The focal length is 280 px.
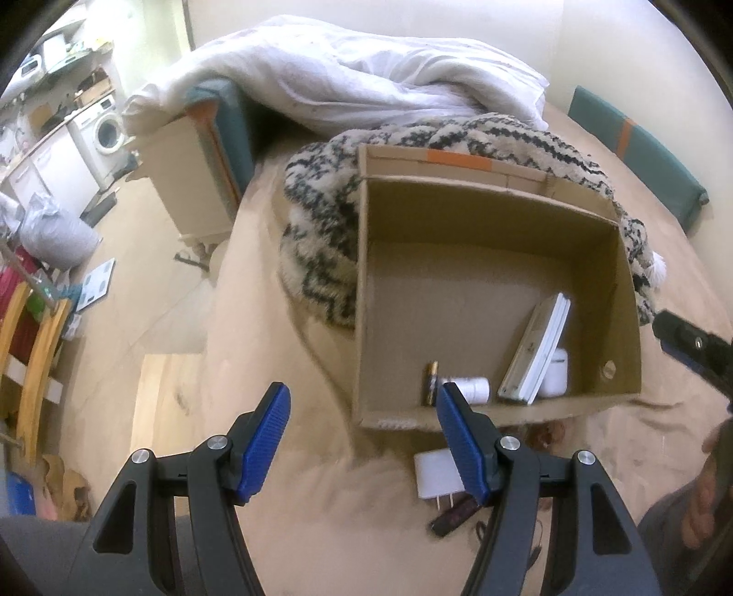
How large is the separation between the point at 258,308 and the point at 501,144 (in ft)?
1.51

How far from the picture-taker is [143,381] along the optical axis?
593mm

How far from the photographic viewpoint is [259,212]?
0.42m

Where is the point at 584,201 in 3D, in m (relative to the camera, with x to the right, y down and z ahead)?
(0.288, -0.144, 0.263)

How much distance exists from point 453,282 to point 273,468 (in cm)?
26.5

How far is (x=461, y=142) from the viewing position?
0.37 metres

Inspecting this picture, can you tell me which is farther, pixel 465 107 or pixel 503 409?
pixel 465 107

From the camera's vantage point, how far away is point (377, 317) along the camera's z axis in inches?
11.37

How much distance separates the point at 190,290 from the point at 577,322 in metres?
1.12

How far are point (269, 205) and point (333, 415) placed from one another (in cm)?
34.5

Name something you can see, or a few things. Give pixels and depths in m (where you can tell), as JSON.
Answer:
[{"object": "white duvet", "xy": [358, 77], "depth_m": 0.402}, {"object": "white charger plug", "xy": [435, 477], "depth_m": 0.206}, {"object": "flat white remote", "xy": [536, 348], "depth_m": 0.238}, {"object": "small white bottle", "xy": [469, 389]}, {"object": "open cardboard box", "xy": [362, 284], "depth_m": 0.187}, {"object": "tan bedcover", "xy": [284, 330], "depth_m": 0.300}]

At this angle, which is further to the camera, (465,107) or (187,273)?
(187,273)

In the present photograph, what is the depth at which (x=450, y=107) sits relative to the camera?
1.645 ft

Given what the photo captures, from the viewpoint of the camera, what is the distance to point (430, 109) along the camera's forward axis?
0.48 meters

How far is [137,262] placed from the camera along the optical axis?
1010mm

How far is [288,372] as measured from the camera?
276mm

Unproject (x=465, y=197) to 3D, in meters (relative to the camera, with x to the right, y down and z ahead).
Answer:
(0.088, -0.099, 0.219)

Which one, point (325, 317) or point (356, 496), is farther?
point (325, 317)
